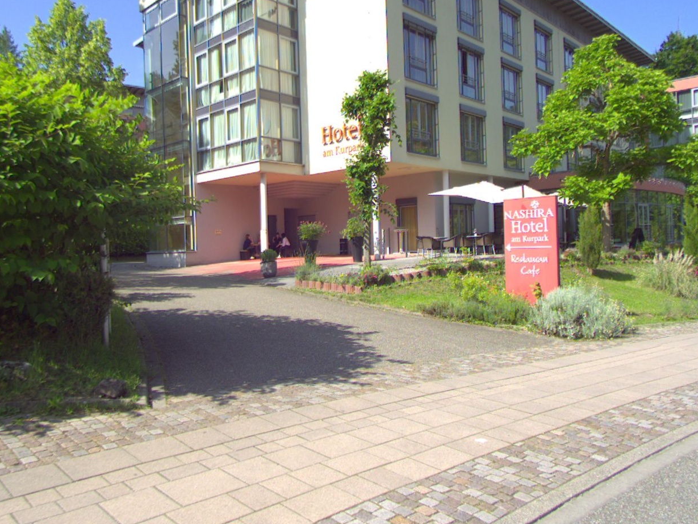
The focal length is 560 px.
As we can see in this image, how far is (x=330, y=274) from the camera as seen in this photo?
17.0 m

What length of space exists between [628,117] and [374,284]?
12420 millimetres

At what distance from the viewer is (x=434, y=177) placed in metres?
25.8

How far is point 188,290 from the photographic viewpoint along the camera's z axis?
45.3 feet

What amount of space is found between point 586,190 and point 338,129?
9.58 meters

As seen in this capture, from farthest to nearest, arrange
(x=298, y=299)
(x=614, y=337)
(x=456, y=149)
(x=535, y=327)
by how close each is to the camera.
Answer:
1. (x=456, y=149)
2. (x=298, y=299)
3. (x=535, y=327)
4. (x=614, y=337)

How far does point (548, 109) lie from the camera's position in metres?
23.9

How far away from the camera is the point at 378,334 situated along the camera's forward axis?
9.51 m

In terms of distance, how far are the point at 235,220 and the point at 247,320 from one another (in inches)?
724

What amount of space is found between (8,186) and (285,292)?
33.5 feet

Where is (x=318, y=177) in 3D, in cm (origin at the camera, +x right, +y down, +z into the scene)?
(-146, -385, 2679)

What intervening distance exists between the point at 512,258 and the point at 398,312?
2.79 m

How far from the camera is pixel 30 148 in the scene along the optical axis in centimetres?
477

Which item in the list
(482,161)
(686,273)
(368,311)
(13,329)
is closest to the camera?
(13,329)

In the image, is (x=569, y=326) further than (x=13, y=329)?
Yes

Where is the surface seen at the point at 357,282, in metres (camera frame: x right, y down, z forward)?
(0.17, 0.49, 13.97)

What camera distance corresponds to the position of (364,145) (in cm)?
1618

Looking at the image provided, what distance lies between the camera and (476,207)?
2862cm

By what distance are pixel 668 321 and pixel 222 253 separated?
18980mm

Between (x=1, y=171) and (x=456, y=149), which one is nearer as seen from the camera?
(x=1, y=171)

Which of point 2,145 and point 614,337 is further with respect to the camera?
point 614,337

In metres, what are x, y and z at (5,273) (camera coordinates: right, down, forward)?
(-3.16, 0.10, 4.83)

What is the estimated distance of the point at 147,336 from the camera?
7.82 m
